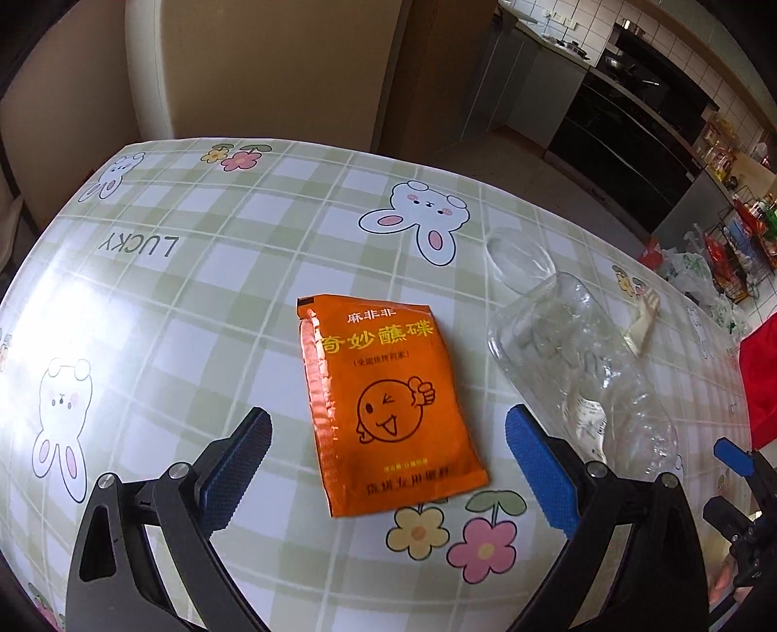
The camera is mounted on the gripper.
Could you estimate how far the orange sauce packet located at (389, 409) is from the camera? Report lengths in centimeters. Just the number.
13.7
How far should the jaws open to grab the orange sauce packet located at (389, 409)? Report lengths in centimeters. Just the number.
7.1
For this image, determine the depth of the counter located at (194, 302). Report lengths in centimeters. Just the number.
15.5
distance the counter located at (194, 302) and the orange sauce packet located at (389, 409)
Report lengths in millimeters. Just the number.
131
